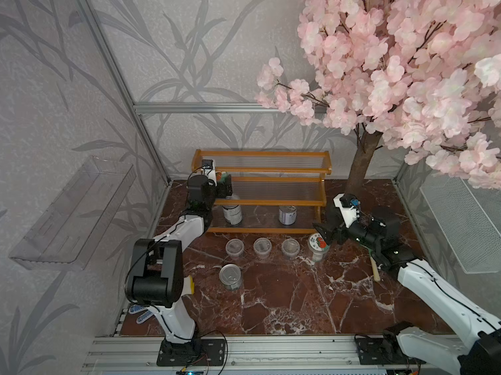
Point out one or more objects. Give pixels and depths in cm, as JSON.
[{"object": "aluminium front rail", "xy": [107, 363], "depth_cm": 73.3}]
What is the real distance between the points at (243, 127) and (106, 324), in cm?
89.5
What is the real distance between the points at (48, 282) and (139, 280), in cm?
34.3
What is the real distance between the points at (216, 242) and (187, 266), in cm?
13.8
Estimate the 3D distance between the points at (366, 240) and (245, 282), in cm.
47.0
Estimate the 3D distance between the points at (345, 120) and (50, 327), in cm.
92.5
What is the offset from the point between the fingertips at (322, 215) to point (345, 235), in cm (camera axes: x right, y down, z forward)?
5.0, 5.2, -7.7
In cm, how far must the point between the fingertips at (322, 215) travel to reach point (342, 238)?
10.8
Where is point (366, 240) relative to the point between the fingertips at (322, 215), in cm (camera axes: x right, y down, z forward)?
9.2, 6.0, -12.0
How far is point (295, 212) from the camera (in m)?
0.997
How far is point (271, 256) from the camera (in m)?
0.964
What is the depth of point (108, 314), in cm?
85.4
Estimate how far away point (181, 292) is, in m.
0.527
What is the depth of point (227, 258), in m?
0.952
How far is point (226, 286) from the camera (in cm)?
84.6
